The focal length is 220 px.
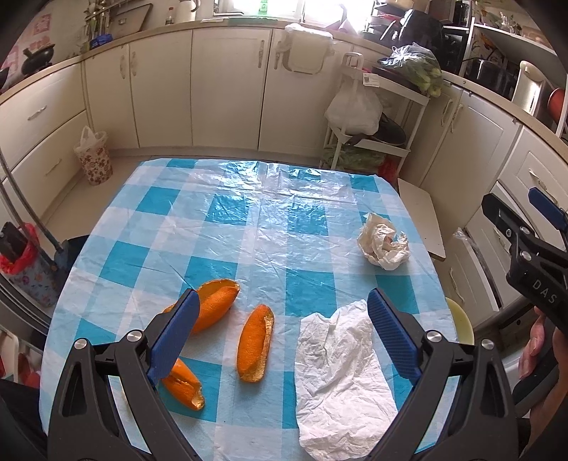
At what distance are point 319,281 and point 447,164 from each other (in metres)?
0.817

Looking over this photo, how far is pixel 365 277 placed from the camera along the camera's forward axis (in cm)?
24.7

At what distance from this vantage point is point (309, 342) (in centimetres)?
18.7

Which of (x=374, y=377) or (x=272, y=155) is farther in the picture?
(x=272, y=155)

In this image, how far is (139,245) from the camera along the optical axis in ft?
0.747

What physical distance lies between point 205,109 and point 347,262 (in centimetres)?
104.4

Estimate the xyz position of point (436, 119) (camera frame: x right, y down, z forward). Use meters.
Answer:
(0.668, -0.483, 0.685)

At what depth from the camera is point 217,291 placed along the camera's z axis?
0.628 feet

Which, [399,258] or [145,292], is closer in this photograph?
[145,292]

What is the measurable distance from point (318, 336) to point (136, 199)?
0.310m

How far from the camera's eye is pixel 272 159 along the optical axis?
116.1cm

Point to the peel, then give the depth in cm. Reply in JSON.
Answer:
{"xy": [256, 343], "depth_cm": 16.5}

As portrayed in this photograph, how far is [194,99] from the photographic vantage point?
2.897 feet

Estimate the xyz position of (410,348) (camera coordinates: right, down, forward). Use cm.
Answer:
(4.9, 4.5, 6.4)

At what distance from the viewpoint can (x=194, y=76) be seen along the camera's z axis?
791 millimetres

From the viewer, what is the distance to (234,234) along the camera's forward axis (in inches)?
10.43

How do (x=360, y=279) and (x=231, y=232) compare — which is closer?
(x=360, y=279)

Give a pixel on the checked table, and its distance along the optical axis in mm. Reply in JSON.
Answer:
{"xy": [249, 227], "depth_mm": 276}

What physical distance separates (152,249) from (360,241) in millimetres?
253
